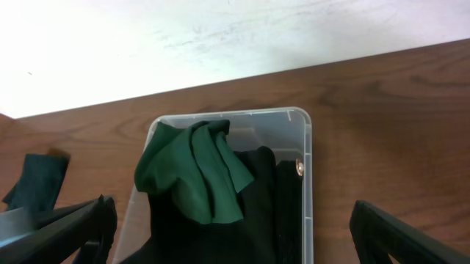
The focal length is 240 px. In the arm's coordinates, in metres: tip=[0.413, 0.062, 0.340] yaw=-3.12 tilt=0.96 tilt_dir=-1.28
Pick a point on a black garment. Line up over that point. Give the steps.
Black garment: pixel (288, 193)
Going straight down, the gripper lands at: (302, 244)
Error right in the image ~ -0.011 m
Error up in the image ~ 0.061 m
Image right, in the arm's axes = (cos(yaw), sin(yaw)) = (cos(-3.12), sin(-3.12)) = (-1.000, -0.022)
Image up, in the arm's axes = (-sin(yaw), cos(yaw)) = (0.022, -1.000)
Move = error right * image right + error up * image up = -0.011 * (-1.000, -0.022) + 0.061 * (0.022, -1.000) = (0.012, -0.061) m
Target = tip + move = (0.413, 0.062) + (0.012, -0.061) = (0.425, 0.001) m
Distance to move = sqrt(0.012**2 + (-0.061)**2) = 0.062 m
Lined up before moving (within 0.02 m)? 0.062 >= 0.02, so no
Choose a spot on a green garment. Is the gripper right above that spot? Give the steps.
Green garment: pixel (189, 164)
Going straight down, the gripper lands at: (302, 244)
Error right in the image ~ -0.132 m
Error up in the image ~ 0.098 m
Image right, in the arm's axes = (cos(yaw), sin(yaw)) = (cos(-3.12), sin(-3.12)) = (-1.000, -0.022)
Image up, in the arm's axes = (-sin(yaw), cos(yaw)) = (0.022, -1.000)
Move = error right * image right + error up * image up = -0.132 * (-1.000, -0.022) + 0.098 * (0.022, -1.000) = (0.134, -0.095) m
Target = tip + move = (0.413, 0.062) + (0.134, -0.095) = (0.547, -0.033) m
Distance to move = sqrt(0.134**2 + (-0.095)**2) = 0.164 m
Lined up (within 0.02 m)? 0.164 >= 0.02, so no
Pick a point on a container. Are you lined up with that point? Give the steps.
Container: pixel (275, 127)
Going straight down, the gripper lands at: (302, 244)
Error right in the image ~ -0.025 m
Error up in the image ~ 0.176 m
Image right, in the arm's axes = (cos(yaw), sin(yaw)) = (cos(-3.12), sin(-3.12)) = (-1.000, -0.022)
Image up, in the arm's axes = (-sin(yaw), cos(yaw)) = (0.022, -1.000)
Move = error right * image right + error up * image up = -0.025 * (-1.000, -0.022) + 0.176 * (0.022, -1.000) = (0.029, -0.175) m
Target = tip + move = (0.413, 0.062) + (0.029, -0.175) = (0.442, -0.113) m
Distance to move = sqrt(0.029**2 + (-0.175)**2) = 0.177 m
Lined up (within 0.02 m)? 0.177 >= 0.02, so no
